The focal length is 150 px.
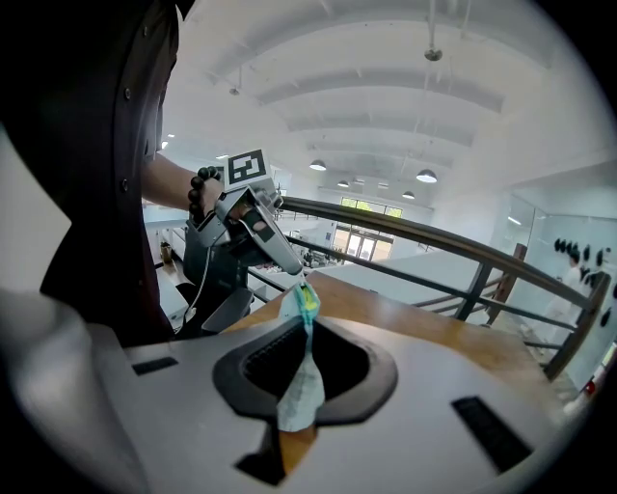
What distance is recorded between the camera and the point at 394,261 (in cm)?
192.6

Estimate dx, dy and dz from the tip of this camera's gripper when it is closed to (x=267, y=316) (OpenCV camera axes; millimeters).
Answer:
(-94, 130, 223)

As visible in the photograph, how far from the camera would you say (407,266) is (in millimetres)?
1843

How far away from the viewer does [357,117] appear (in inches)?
121.75

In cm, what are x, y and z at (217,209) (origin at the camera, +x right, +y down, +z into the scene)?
(-12.1, -4.5, 17.2)

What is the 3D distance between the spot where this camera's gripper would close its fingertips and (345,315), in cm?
32.6

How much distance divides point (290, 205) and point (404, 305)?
70.7cm

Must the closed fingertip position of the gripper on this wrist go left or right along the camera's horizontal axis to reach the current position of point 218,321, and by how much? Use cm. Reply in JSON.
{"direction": "left", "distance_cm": 26.6}

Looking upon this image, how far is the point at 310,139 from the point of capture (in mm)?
4674

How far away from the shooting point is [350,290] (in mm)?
500

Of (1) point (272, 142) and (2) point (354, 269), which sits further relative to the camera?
(1) point (272, 142)

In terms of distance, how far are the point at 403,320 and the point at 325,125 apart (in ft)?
17.128

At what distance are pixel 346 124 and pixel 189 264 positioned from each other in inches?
194.93

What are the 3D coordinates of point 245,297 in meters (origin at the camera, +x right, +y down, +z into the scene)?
(-0.242, 0.208, 0.512)

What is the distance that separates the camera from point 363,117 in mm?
3010

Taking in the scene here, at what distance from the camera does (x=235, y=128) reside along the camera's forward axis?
11.642 feet

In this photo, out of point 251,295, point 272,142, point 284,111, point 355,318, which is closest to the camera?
point 355,318

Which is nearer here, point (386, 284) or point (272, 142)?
point (386, 284)

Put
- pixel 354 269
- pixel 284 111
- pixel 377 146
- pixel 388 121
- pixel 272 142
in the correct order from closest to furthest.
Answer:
pixel 354 269 < pixel 388 121 < pixel 284 111 < pixel 377 146 < pixel 272 142

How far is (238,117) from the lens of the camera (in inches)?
122.44

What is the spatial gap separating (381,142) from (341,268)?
426.6cm

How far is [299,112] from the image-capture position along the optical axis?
11.083 feet

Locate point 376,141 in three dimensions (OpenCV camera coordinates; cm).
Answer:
(217.8, -326.2, 381.9)

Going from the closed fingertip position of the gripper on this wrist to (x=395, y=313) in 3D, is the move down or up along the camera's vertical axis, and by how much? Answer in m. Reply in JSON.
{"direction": "down", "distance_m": 0.170}

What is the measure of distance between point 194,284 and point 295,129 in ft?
17.846

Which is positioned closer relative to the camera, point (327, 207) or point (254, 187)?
point (254, 187)

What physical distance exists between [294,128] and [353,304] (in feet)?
18.462
